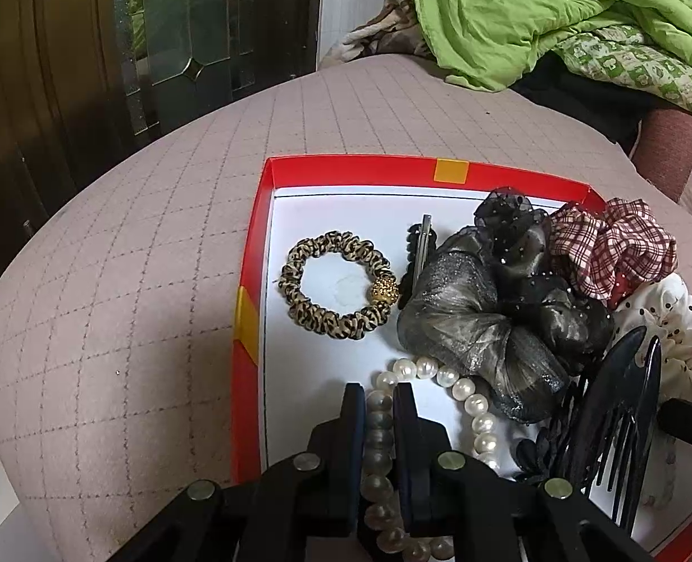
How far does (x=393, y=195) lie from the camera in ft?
0.739

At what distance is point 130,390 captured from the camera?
13.1cm

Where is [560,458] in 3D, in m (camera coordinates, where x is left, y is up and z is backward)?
(-0.072, -0.060, -0.089)

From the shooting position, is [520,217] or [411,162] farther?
[411,162]

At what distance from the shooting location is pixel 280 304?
0.522 ft

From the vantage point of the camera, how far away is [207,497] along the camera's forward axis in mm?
61

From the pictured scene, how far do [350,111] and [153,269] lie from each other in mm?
280

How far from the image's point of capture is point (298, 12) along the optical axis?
732 millimetres

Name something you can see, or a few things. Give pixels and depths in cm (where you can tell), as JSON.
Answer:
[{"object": "grey organza scrunchie", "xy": [473, 323], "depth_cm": 11.8}, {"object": "black hair comb", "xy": [614, 413], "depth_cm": 8.7}, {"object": "green quilt", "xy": [580, 3]}, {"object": "dark glass door", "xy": [103, 31]}, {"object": "plaid scrunchie", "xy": [608, 245], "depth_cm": 11.0}, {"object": "leopard scrunchie", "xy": [338, 285], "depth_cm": 16.5}]

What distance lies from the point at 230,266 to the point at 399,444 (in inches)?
5.26

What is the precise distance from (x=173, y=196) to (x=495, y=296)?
22.8 cm

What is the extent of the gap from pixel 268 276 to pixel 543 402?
0.136 metres

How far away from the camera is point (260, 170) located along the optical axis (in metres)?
0.253

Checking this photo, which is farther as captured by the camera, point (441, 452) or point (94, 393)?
point (94, 393)

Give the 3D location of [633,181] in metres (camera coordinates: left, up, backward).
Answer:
(-0.410, 0.156, -0.357)

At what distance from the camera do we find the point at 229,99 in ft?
2.420

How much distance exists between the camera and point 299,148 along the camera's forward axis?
0.286 meters

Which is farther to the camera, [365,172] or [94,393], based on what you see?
[365,172]
